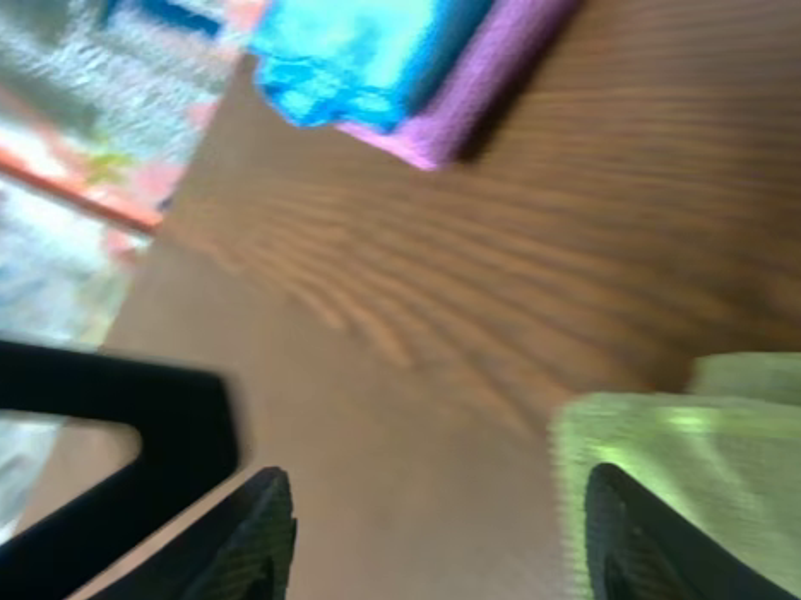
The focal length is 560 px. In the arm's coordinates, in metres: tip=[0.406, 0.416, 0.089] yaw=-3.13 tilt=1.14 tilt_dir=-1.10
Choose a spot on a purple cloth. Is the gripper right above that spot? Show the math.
Purple cloth: at (427, 142)
Going straight down, the gripper lands at: (666, 552)
Offset right in the image ≈ -0.060 m
Offset up in the image ≈ 0.174 m
Image right, in the arm's axes = (cos(yaw), sin(yaw)) = (cos(-3.13), sin(-3.13)) = (-1.000, -0.012)
Image up, in the arm's axes = (-sin(yaw), cos(yaw)) = (0.012, -1.000)
Move = offset right * image right + offset up * image up = -0.060 * (-1.000, -0.012) + 0.174 * (0.012, -1.000) = (0.062, -0.173) m
New position = tip + move = (0.406, 0.416) + (0.062, -0.173) = (0.468, 0.243) m
Distance to move = sqrt(0.062^2 + (-0.173)^2) = 0.184 m
Lined up (within 0.02 m)? 0.184 >= 0.02, so no
